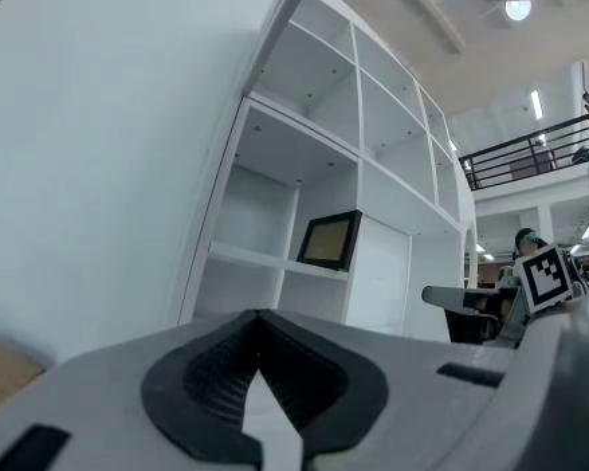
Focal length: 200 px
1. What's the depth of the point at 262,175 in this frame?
Roughly 54.8 cm from the viewpoint.
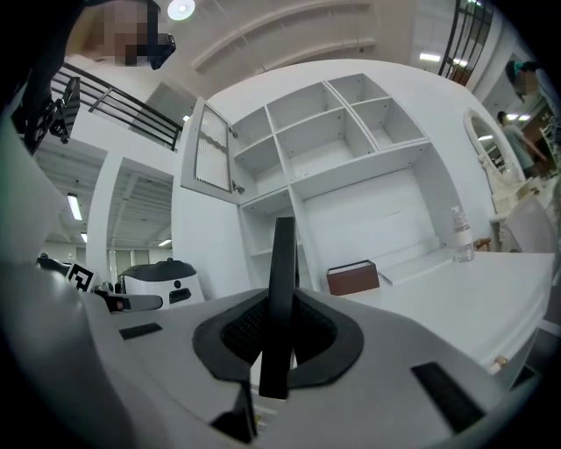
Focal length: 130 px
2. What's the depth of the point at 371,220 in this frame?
Roughly 62.9 cm from the viewpoint.
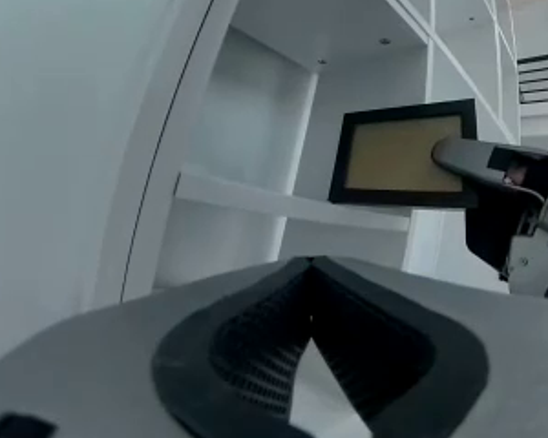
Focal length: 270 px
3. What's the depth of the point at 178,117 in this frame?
Roughly 14.1 cm from the viewpoint.
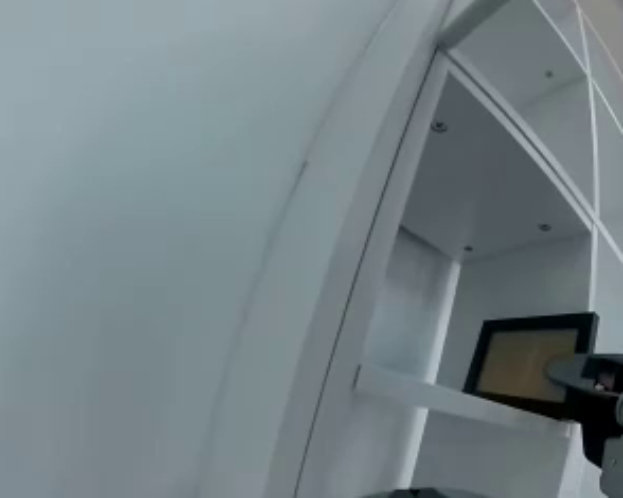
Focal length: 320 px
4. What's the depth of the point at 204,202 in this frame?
Roughly 39.4 cm from the viewpoint.
